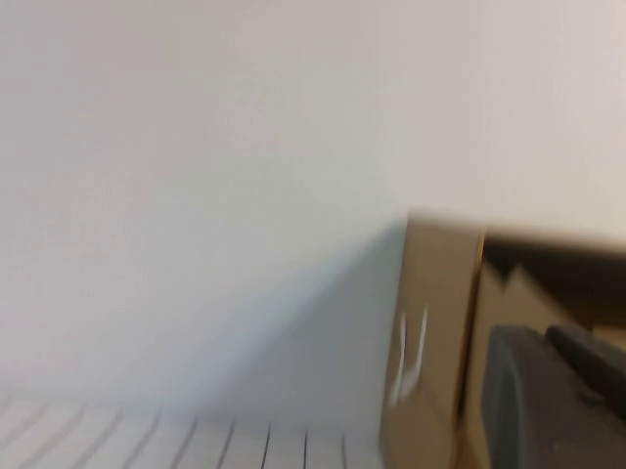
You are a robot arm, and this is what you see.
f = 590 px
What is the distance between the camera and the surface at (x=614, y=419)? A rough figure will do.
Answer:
Depth: 8 cm.
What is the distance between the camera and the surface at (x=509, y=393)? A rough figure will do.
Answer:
Depth: 10 cm.
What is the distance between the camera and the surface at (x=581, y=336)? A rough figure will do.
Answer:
Depth: 11 cm.
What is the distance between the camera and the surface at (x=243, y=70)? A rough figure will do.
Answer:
Depth: 60 cm.
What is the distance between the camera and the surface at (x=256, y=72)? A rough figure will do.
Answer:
Depth: 60 cm.
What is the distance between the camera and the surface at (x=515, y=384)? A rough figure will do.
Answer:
Depth: 9 cm.
